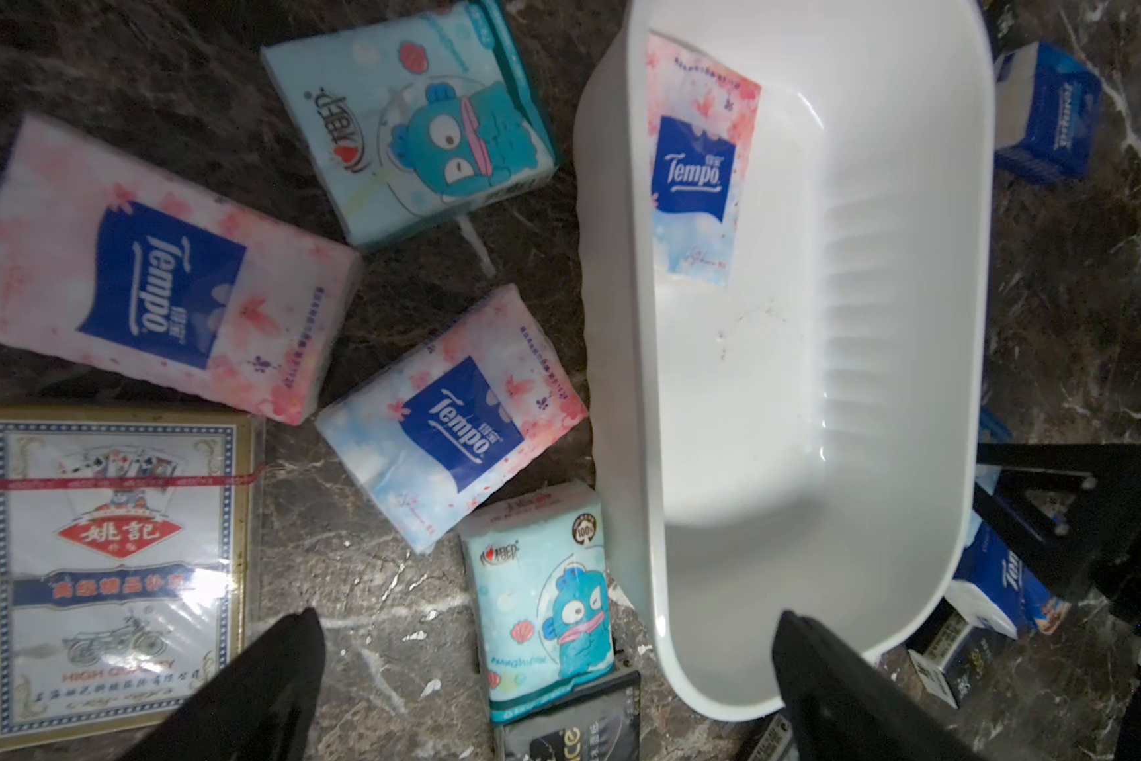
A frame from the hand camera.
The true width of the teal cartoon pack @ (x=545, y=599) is five centimetres.
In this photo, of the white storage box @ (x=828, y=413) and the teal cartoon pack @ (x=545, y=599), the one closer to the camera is the teal cartoon pack.
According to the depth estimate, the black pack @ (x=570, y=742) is eighteen centimetres from the camera.
